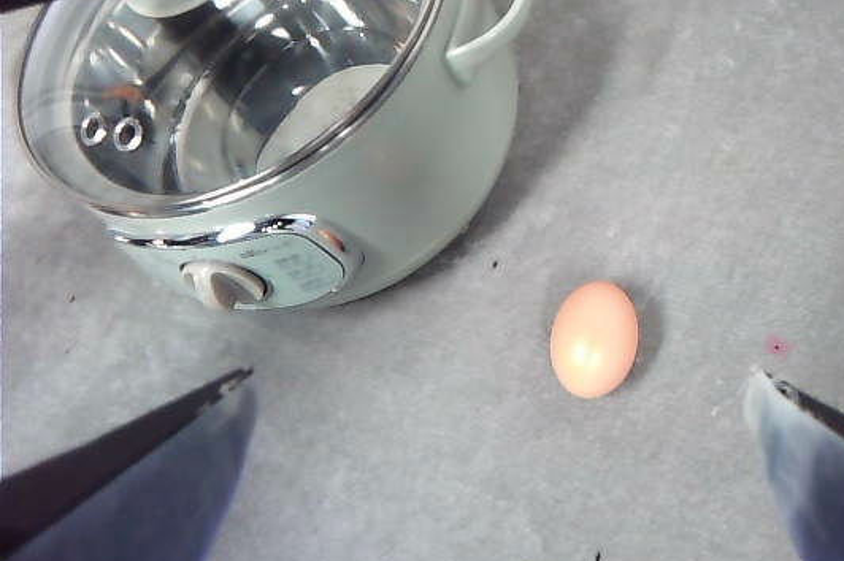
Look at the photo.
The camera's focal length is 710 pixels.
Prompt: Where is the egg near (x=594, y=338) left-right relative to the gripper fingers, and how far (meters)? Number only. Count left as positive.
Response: -0.035

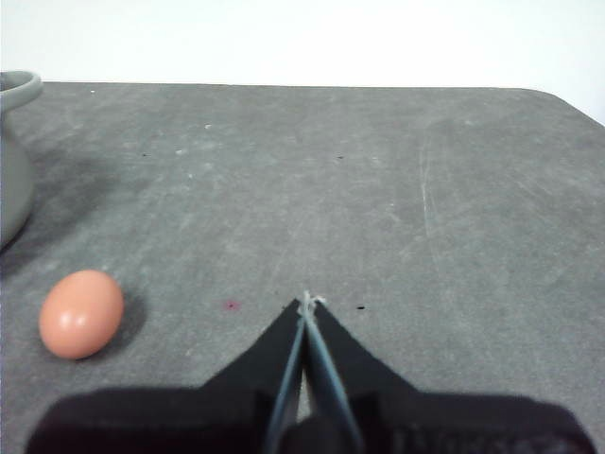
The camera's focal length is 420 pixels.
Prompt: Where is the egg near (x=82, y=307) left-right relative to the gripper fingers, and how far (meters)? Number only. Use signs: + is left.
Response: 0.128

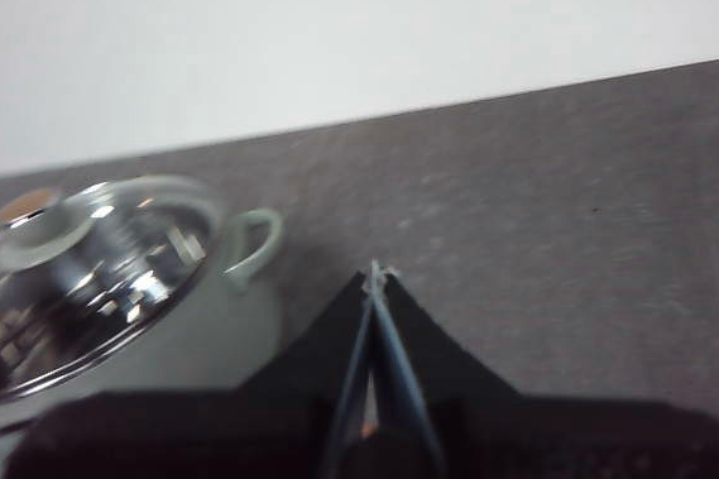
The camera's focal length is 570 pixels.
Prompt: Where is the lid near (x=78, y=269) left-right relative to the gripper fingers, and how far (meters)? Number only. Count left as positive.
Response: 0.246

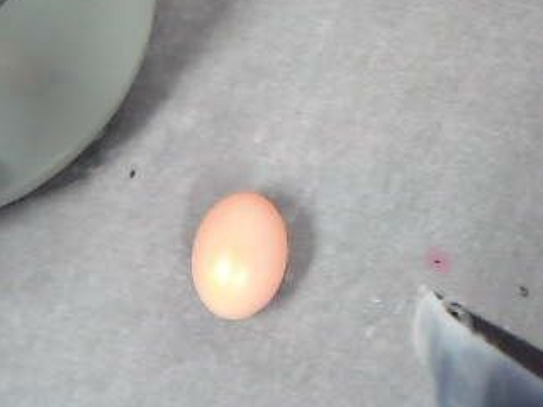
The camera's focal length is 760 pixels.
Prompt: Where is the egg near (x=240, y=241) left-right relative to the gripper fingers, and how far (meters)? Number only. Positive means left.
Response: -0.029

